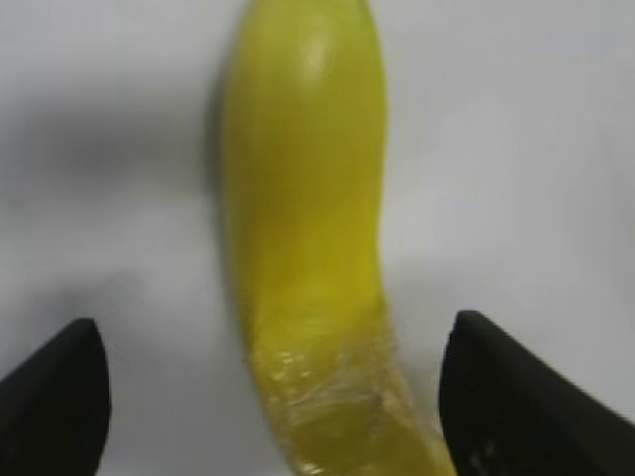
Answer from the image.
the banana at (x=316, y=298) camera distance: 13 centimetres.
measured distance the spot at pixel (x=525, y=241) to the banana at (x=316, y=298): 6 centimetres.
the spot at pixel (x=507, y=379) distance to camera: 10 centimetres.
far object the spot at pixel (x=264, y=55) vs the spot at pixel (x=192, y=215): The spot at pixel (x=192, y=215).
camera-to-spot at pixel (x=525, y=241) distance: 17 centimetres.
